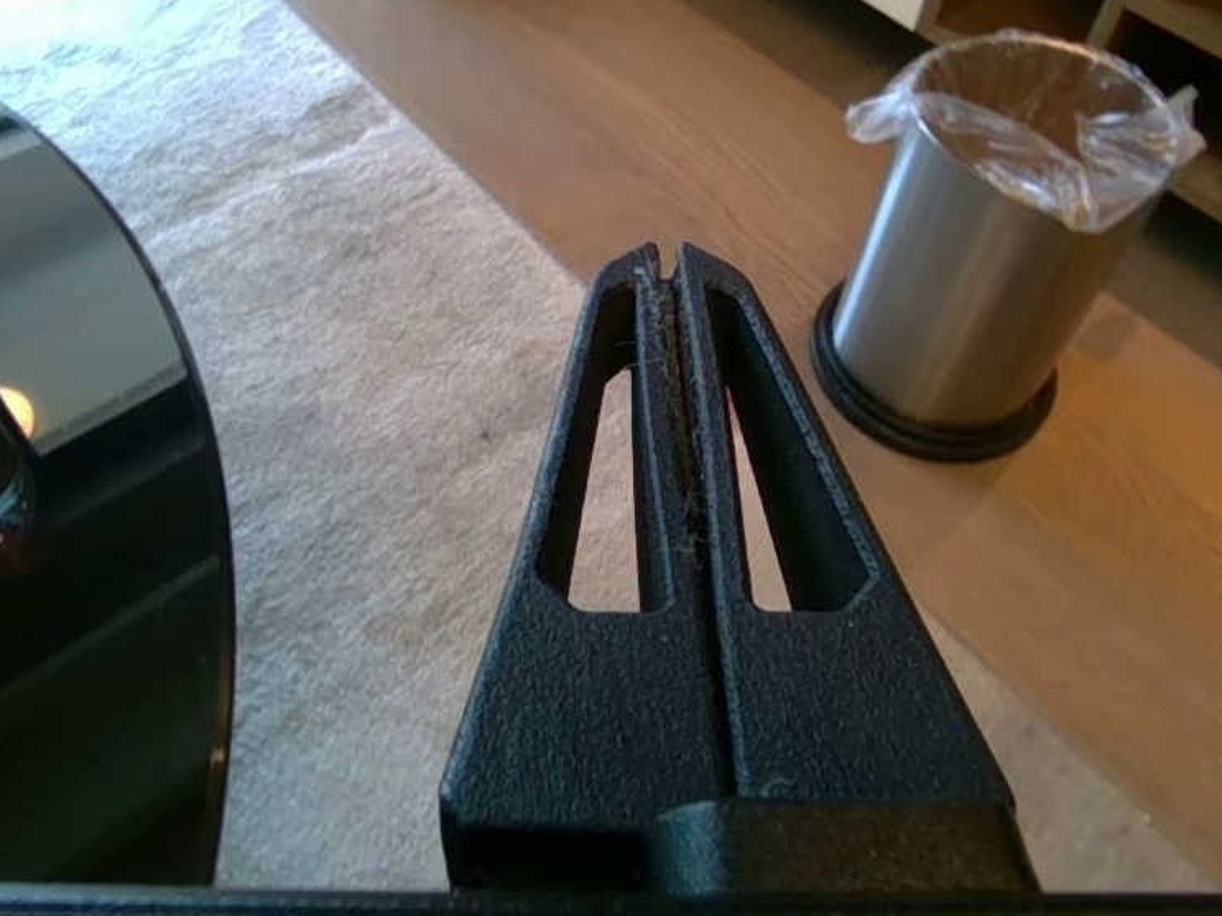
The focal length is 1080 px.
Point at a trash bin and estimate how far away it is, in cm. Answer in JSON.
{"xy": [977, 273], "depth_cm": 81.6}
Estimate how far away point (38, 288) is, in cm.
45.3
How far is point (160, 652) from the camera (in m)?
0.36
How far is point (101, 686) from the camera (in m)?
0.35
